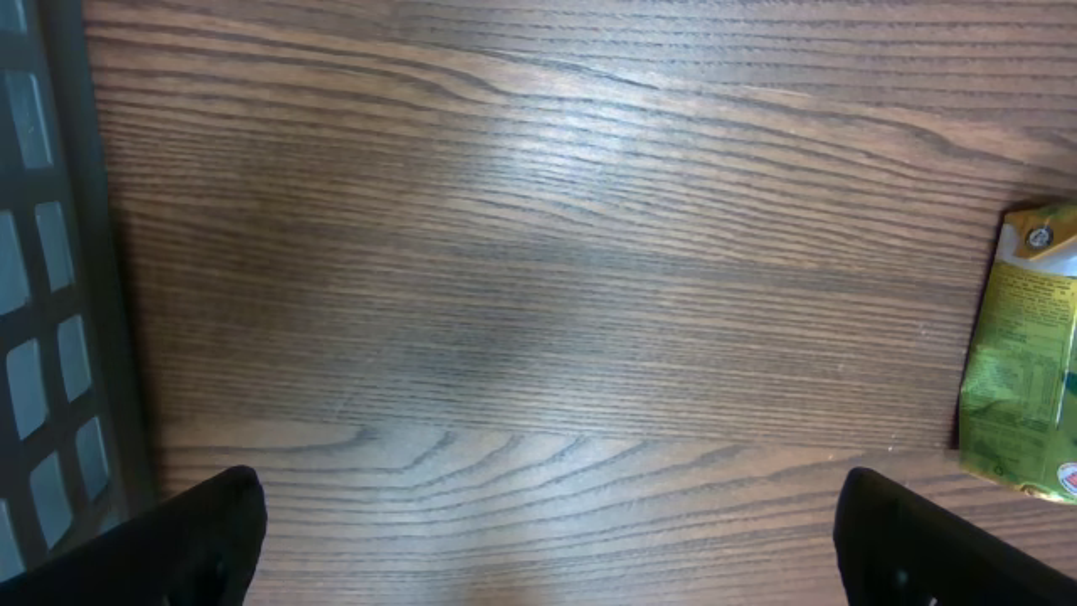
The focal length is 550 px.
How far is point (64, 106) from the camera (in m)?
0.190
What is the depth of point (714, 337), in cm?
25.6
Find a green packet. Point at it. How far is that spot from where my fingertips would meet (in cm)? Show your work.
Where the fingertips would meet: at (536, 498), depth ≈ 9.5 cm
Green packet: at (1018, 386), depth ≈ 25.1 cm
Ahead = object depth − fingertip depth = 25.1 − 9.5 = 15.6 cm
Right of the fingertips ≈ 22.3 cm
Down from the fingertips ≈ 0.4 cm
Distance = √(ahead² + right² + down²) = √(15.6² + 22.3² + 0.4²) = 27.2 cm
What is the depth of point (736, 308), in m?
0.253
